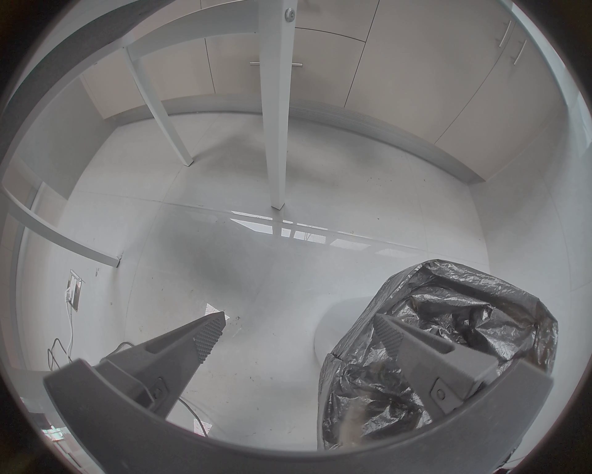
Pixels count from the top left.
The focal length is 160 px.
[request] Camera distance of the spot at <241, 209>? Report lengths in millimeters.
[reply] 386 mm.
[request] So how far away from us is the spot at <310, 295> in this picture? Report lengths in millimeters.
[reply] 332 mm.
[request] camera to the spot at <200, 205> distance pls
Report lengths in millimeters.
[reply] 377 mm.
